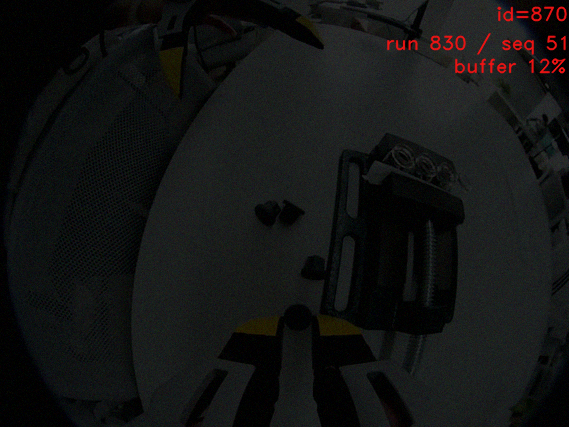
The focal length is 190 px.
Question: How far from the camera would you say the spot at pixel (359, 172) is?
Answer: Around 16.4 cm.

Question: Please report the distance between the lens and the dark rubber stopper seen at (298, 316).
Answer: Around 12.0 cm.

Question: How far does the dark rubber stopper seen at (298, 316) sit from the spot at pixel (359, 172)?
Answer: Around 13.4 cm.

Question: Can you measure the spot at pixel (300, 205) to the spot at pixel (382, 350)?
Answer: Around 14.3 cm.

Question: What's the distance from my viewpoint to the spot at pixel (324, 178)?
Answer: Around 16.2 cm.

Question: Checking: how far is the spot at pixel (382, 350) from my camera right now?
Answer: Around 12.1 cm.

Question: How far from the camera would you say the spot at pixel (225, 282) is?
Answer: Around 13.5 cm.

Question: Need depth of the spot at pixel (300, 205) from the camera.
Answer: Around 15.4 cm.

